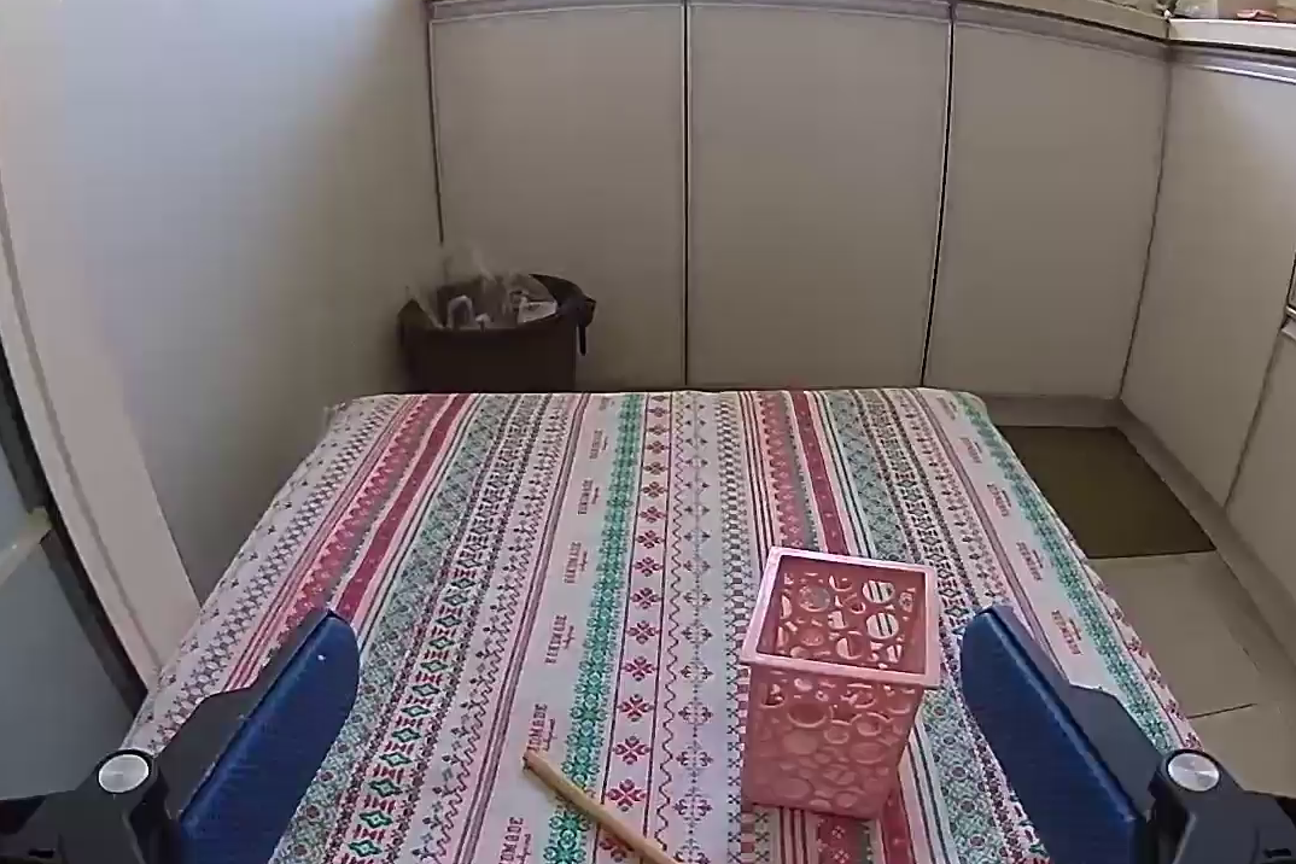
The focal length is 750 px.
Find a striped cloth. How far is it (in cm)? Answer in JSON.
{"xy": [546, 572], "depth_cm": 47.1}
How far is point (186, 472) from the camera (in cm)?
55.6
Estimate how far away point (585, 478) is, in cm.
56.1
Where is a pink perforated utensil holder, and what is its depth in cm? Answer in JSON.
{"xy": [841, 632], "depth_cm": 32.5}
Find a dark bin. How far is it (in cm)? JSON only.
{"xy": [532, 355], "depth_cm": 96.9}
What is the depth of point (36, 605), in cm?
27.2
